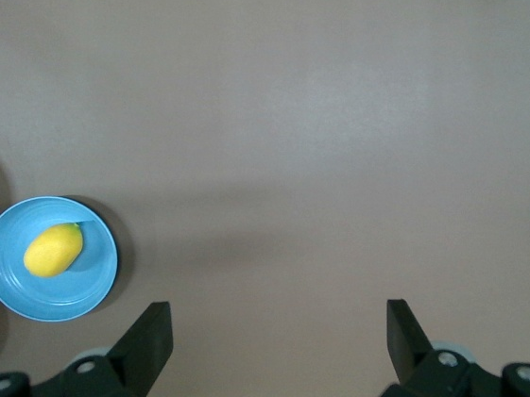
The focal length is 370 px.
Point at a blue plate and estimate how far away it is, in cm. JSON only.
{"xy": [63, 297], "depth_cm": 59.0}
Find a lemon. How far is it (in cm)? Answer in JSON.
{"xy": [55, 248], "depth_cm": 53.2}
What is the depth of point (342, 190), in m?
0.603
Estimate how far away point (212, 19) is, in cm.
57.2
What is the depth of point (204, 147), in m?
0.587
